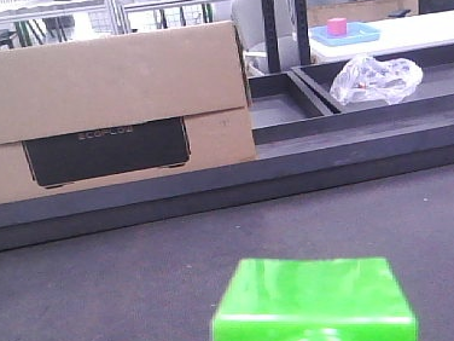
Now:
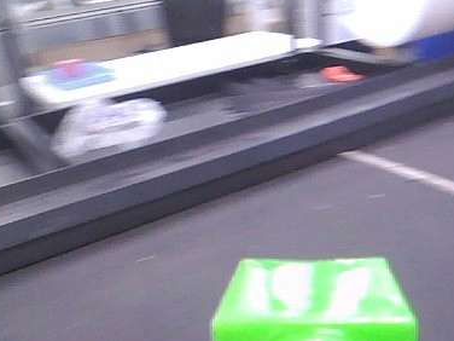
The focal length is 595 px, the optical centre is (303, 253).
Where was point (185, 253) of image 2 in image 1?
out of view
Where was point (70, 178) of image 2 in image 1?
[350, 121]
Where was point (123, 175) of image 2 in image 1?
[396, 125]
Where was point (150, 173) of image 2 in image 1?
[421, 126]
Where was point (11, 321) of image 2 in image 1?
[304, 233]
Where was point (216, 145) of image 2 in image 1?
out of view
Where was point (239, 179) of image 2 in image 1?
out of view
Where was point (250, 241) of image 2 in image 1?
out of view
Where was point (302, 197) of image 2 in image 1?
out of view
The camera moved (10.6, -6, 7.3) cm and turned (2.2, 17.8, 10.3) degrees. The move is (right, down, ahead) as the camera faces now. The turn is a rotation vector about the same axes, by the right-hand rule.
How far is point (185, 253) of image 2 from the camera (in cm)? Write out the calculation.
Match in image 1: out of view, so can't triangulate
Depth ≈ 90.5 cm
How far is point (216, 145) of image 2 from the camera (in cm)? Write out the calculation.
Match in image 1: out of view, so can't triangulate
Depth ≈ 124.2 cm
